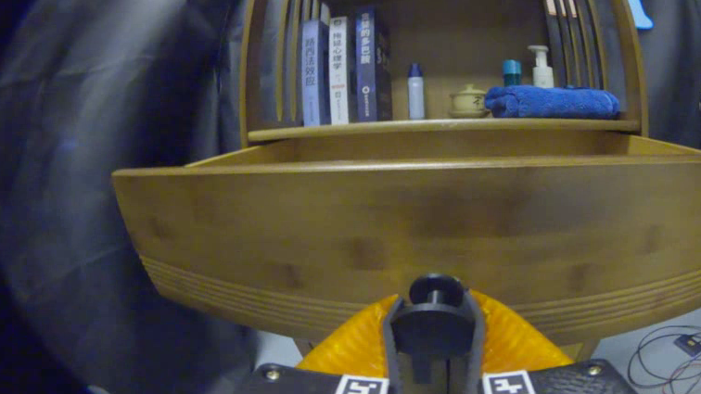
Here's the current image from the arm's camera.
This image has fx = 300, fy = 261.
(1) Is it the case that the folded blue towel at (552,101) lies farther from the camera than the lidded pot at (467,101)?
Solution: no
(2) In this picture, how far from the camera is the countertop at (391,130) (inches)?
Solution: 13.3 in
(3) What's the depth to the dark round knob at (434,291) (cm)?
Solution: 13.4 cm
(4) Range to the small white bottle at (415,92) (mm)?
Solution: 558 mm
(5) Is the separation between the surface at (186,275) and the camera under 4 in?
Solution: no
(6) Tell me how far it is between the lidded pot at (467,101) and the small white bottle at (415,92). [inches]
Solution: 4.2 in
